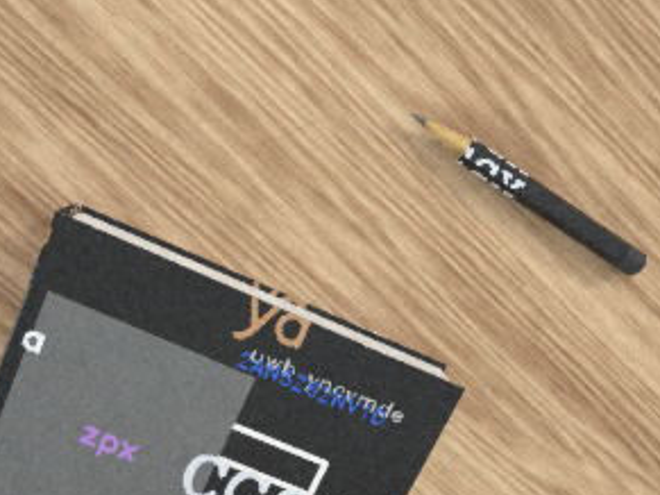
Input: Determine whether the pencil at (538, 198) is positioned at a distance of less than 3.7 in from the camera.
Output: No.
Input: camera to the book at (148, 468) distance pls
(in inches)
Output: That's 7.9 in.
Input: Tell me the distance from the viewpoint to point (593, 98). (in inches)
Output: Maybe 8.5 in.
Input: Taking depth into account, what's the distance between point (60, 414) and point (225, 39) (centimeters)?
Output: Estimated: 12.0 cm.
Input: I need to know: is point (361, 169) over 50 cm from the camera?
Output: No.
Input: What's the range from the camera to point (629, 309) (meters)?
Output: Close to 0.229 m.
